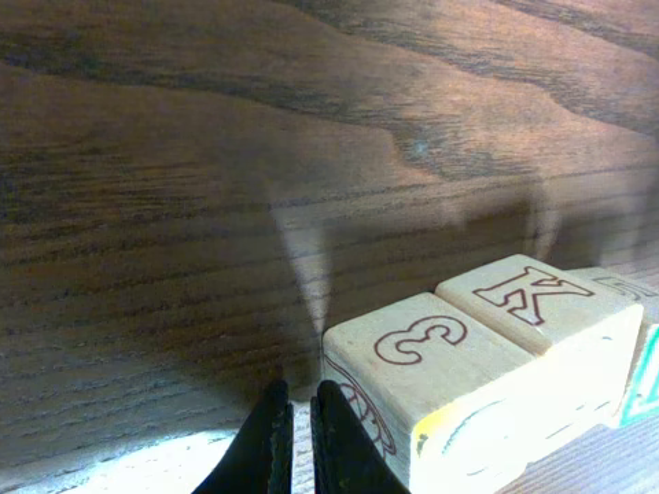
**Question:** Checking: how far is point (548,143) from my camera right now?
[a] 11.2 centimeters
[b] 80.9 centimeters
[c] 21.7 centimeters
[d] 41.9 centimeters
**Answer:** [a]

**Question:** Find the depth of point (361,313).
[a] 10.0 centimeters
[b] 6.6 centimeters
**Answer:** [a]

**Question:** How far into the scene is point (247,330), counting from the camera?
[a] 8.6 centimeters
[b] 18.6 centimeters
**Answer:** [a]

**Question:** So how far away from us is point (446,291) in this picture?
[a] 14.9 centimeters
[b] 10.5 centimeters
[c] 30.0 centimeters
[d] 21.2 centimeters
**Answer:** [b]

